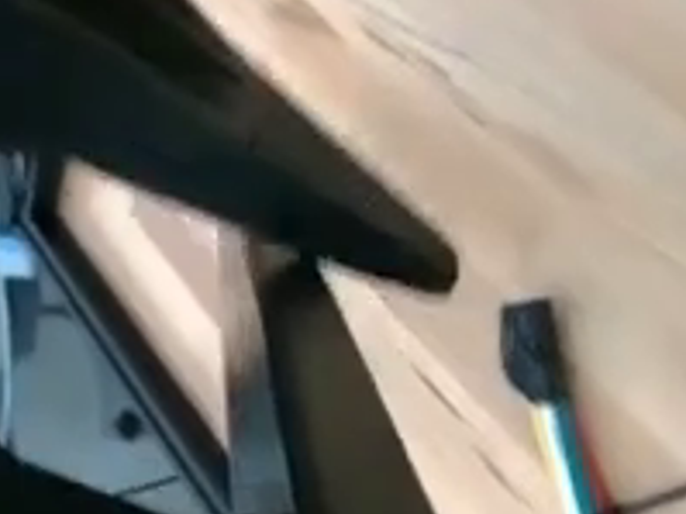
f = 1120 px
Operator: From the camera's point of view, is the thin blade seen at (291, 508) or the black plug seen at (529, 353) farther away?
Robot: black plug
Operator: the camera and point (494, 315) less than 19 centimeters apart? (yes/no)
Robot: No.
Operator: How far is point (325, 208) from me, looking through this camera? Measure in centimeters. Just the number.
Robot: 15.3
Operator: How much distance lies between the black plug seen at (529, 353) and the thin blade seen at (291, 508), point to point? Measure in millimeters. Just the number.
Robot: 309
